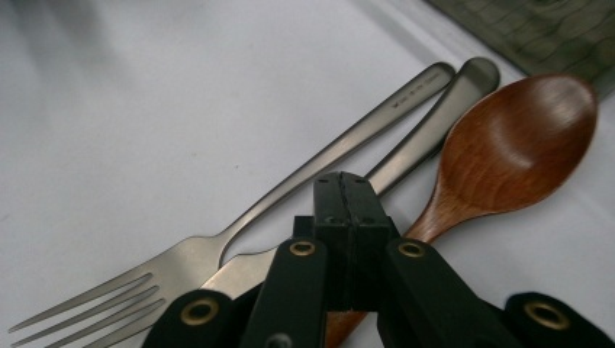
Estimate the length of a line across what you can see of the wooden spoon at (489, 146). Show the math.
Physical span ≈ 4.1 cm
Endpoints: (471, 109), (520, 207)
Span in pixels = √((520 - 471)² + (207 - 109)²) = 110 px
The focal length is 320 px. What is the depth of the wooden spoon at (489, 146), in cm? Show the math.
Distance from the camera = focal length · physical span / span in pixels = 320 · 4.1 / 110 = 11.9 cm
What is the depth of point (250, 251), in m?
0.122
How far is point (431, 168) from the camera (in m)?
0.128
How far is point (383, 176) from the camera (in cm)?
12.6
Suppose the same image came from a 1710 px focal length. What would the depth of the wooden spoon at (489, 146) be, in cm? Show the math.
Distance from the camera = focal length · physical span / span in pixels = 1710 · 4.1 / 110 = 63.7 cm
